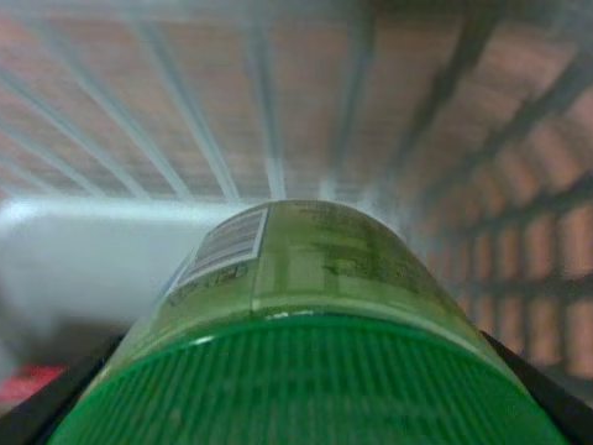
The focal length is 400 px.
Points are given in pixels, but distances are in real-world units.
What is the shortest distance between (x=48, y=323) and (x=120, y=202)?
0.358ft

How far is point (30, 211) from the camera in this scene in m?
0.322

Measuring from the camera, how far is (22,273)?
0.318 m

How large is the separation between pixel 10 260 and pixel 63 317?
63mm

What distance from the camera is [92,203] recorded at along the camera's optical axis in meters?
0.321

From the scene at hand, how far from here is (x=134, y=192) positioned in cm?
30.2

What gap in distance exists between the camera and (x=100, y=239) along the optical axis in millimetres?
320

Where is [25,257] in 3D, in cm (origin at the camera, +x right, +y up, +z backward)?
(-21.5, -2.8, -32.0)

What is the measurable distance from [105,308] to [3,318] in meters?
0.079

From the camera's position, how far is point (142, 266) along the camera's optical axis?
1.040 feet

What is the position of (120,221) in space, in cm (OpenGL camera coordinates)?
(-14.0, 0.1, -32.1)

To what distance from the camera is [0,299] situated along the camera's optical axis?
12.37 inches

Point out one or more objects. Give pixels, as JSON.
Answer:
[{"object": "green-capped bottle", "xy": [308, 297]}, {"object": "container", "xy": [530, 173]}]

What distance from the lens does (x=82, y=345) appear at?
1.020 feet

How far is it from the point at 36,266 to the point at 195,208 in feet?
0.439
